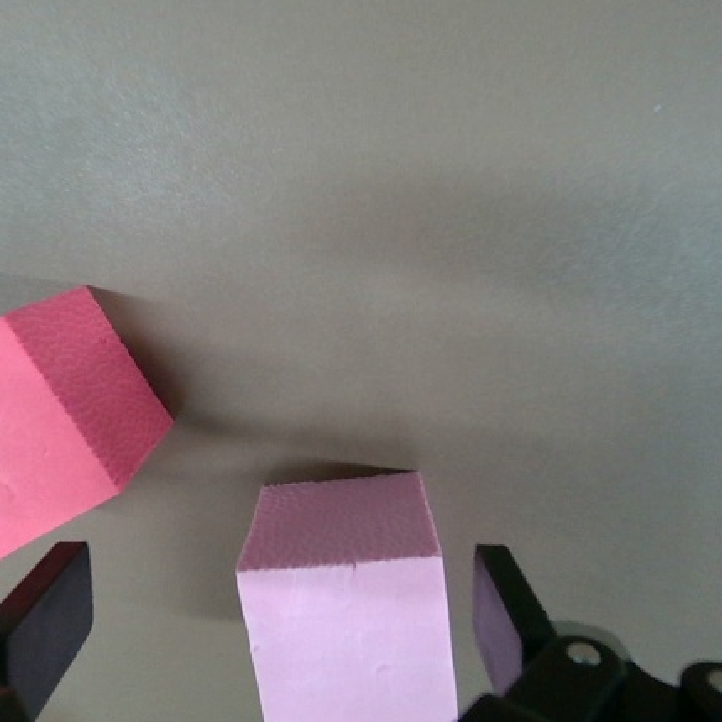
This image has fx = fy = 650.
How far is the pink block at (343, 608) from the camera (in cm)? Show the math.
Actual size ~ 6.0 cm
Edges: (245, 618), (448, 599)
Apparent size = sqrt((448 - 245)**2 + (618 - 599)**2) = 204 px
Distance from the camera = focal length * actual size / apparent size = 650 * 6.0 / 204 = 19.1 cm
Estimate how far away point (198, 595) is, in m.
0.26
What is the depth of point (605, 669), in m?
0.10
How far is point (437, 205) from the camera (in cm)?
22.3
